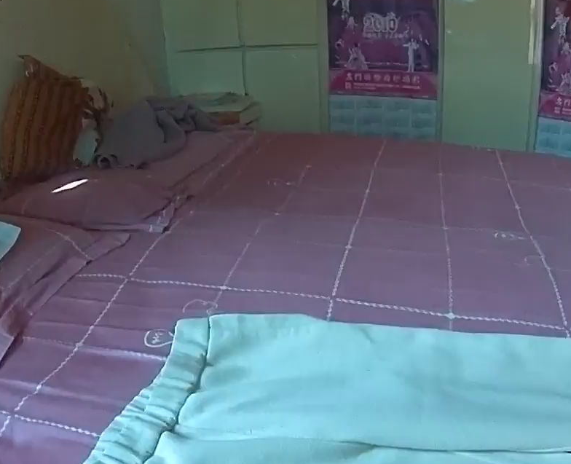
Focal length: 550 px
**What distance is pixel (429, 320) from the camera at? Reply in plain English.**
Along the camera's viewing axis, pixel (429, 320) is 66.1 centimeters out.

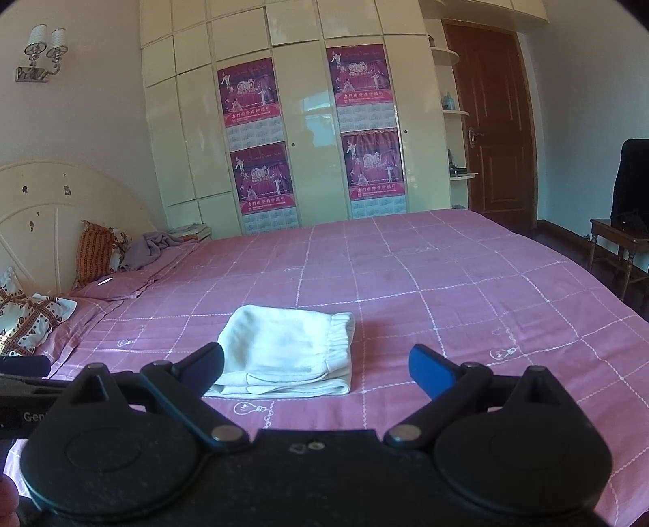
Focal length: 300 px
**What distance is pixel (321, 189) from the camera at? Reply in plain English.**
Along the camera's viewing axis, pixel (321, 189) is 201.5 centimeters out.

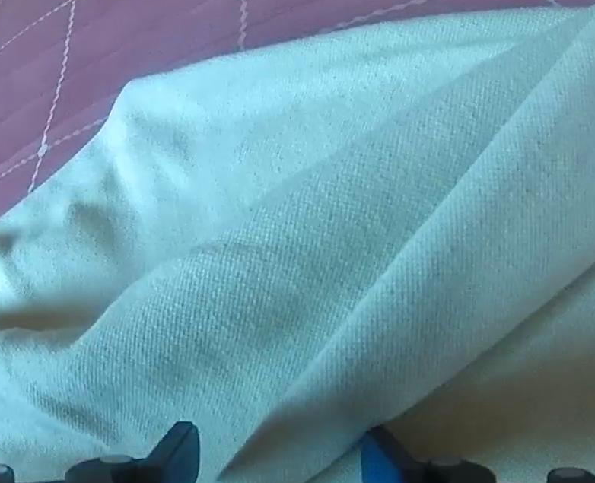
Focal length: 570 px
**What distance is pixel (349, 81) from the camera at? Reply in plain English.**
Along the camera's viewing axis, pixel (349, 81) is 21.8 centimeters out.

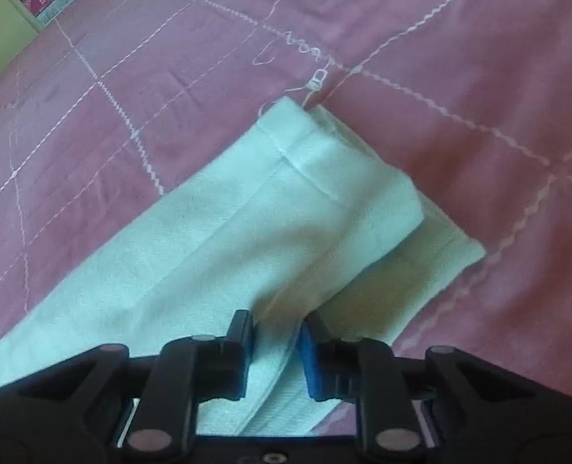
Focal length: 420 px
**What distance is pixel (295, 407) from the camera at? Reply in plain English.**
Along the camera's viewing axis, pixel (295, 407) is 14.7 centimeters out.

